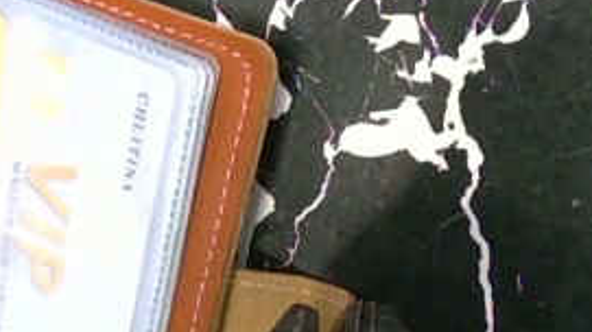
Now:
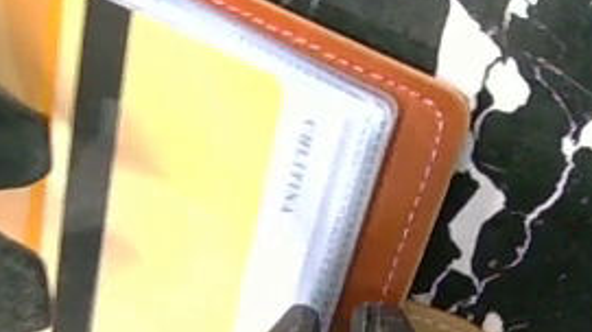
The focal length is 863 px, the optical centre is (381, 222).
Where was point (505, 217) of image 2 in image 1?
[276, 219]
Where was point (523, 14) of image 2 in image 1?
[281, 26]
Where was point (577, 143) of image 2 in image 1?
[337, 147]
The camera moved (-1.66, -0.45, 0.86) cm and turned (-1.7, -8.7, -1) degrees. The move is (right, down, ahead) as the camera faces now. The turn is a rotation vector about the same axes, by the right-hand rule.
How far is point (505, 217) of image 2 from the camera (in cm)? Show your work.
Match in image 1: (276, 219)
Lens distortion: small
Corrected for the turn = (276, 219) rotated by (1.7, 8.7, 1) degrees = (408, 193)
Disparity in x = 408 − 505 = -97 px
Pixels from centre = 408 − 381 = 27 px
Depth = (focal length × move right − pixels from centre × move ahead) / disparity = (863 × (-1.66) − 27 × 0.86) / (-97) = (-1432.58 − 23.22) / (-97) = -1455.8 / (-97) = 15.0 cm
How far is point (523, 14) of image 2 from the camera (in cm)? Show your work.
Match in image 1: (281, 26)
Lens distortion: small
Corrected for the turn = (281, 26) rotated by (1.7, 8.7, 1) degrees = (416, -1)
Disparity in x = 416 − 523 = -107 px
Pixels from centre = 416 − 381 = 35 px
Depth = (focal length × move right − pixels from centre × move ahead) / disparity = (863 × (-1.66) − 35 × 0.86) / (-107) = (-1432.58 − 30.1) / (-107) = -1462.68 / (-107) = 13.7 cm
